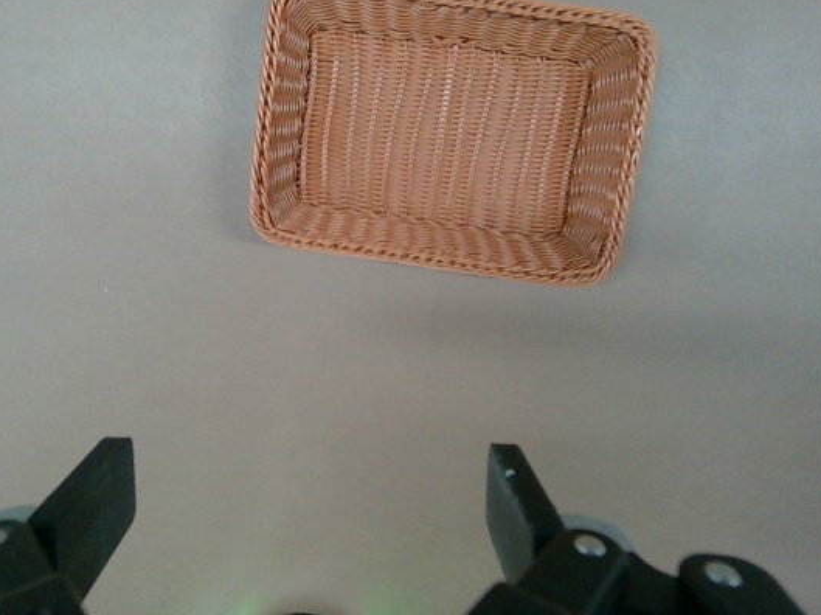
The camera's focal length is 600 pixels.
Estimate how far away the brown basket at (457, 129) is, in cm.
53.6
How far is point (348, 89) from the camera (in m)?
0.589
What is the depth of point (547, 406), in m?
0.644
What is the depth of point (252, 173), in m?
0.547
